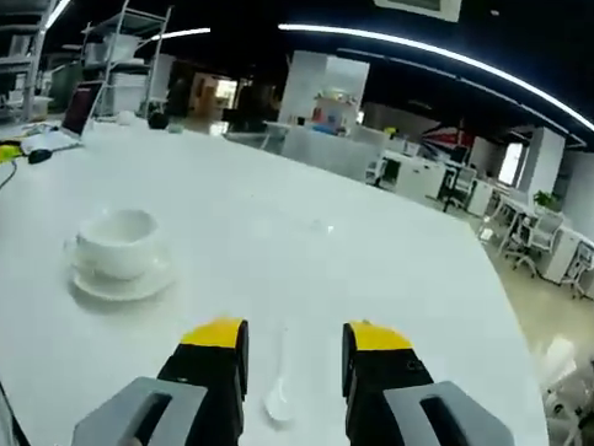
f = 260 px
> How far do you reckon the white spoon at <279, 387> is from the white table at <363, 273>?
10 inches
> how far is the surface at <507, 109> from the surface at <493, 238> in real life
120 inches
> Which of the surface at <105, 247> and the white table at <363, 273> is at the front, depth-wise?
the surface at <105, 247>
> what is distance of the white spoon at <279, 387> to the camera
8 inches
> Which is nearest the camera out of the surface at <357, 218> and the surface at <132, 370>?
the surface at <132, 370>
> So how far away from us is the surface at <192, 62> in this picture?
182 inches
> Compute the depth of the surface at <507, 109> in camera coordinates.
152 inches
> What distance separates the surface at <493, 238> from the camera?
132 inches
